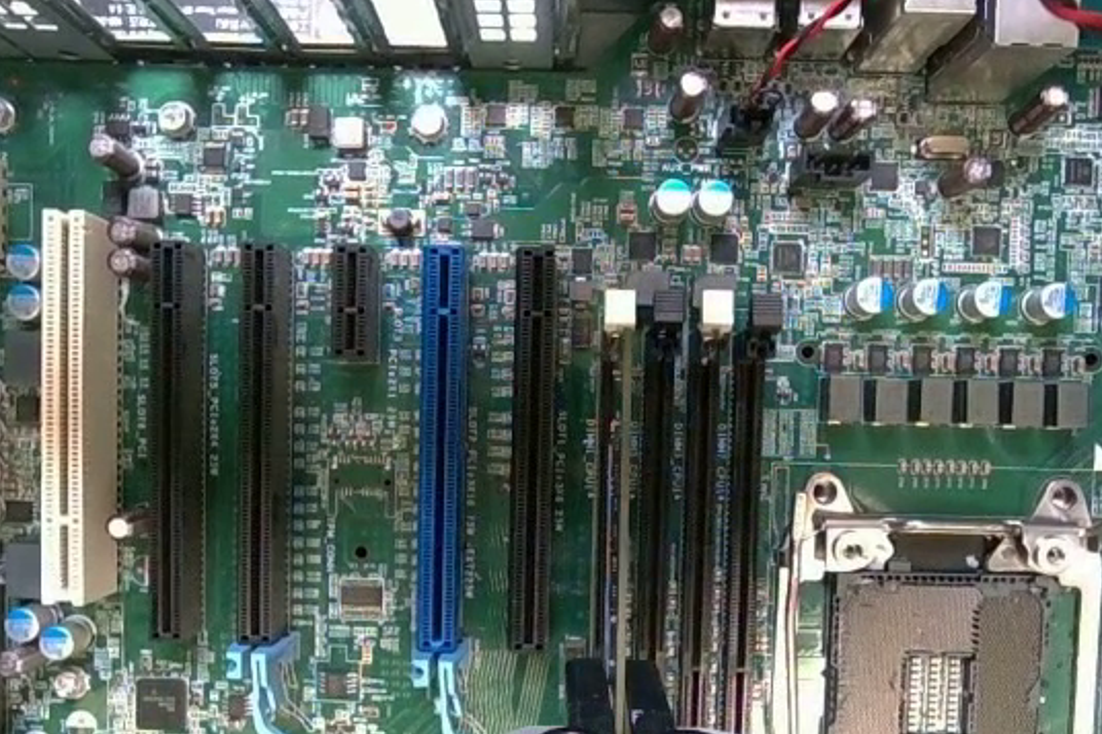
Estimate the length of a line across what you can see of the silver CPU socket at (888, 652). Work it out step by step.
Physical size ≈ 7.8 cm
Endpoints: (775, 649), (1100, 659)
Size in the image = √((1100 - 775)² + (659 - 649)²) = 325 px
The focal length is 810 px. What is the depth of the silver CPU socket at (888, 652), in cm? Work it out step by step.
Depth = focal length · physical size / size in the image = 810 · 7.8 / 325 = 19.4 cm
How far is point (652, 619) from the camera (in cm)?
18.7
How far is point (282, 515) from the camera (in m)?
0.187
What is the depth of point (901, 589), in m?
0.188
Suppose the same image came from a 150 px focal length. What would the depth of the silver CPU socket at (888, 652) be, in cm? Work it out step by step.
Depth = focal length · physical size / size in the image = 150 · 7.8 / 325 = 3.6 cm
